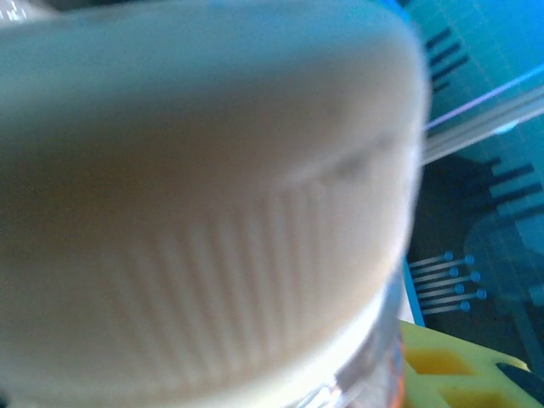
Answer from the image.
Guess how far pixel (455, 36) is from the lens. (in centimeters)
It's roughly 50.3 centimeters from the lens.
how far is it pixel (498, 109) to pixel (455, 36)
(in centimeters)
I get 27.6 centimeters.
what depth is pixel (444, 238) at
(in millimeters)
758 millimeters.
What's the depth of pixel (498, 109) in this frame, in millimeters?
The depth is 690 millimeters.
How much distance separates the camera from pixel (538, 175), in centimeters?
It's about 65.1 centimeters away.
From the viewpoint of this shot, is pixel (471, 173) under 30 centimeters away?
no
